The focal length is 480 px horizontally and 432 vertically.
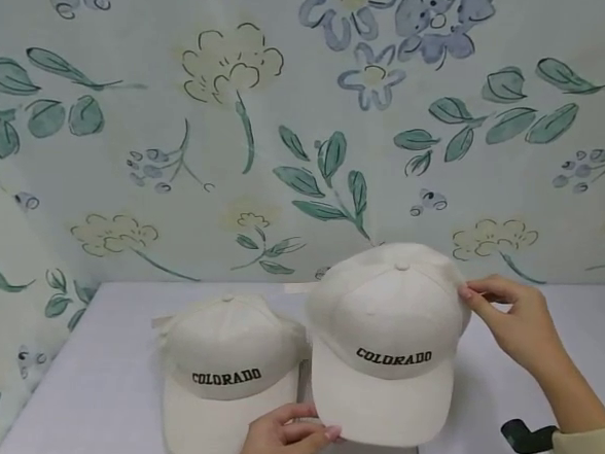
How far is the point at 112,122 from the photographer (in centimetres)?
63.9

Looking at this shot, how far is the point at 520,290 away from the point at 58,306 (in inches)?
25.45

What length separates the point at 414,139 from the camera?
2.104 ft

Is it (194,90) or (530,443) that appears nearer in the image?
(530,443)

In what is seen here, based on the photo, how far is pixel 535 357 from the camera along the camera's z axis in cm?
45.9

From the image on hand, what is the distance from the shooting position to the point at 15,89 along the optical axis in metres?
0.63

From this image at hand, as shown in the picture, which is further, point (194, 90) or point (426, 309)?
point (194, 90)

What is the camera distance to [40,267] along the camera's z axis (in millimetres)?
711

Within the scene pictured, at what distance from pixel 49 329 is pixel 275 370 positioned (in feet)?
1.18

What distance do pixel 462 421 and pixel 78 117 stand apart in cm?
65.7

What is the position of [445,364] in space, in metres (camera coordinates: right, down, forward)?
(0.165, 0.176, 0.536)

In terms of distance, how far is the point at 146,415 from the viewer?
647 millimetres

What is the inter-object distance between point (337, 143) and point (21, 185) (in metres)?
0.45

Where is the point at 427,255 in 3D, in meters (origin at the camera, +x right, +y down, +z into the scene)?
(0.141, 0.036, 0.533)

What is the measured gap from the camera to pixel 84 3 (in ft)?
1.77

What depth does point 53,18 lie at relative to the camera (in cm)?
56.0

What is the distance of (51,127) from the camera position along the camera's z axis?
65.9 cm

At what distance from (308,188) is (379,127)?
0.14m

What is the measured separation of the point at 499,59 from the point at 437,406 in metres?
0.45

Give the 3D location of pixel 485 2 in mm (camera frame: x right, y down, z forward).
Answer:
(199, -269, 525)
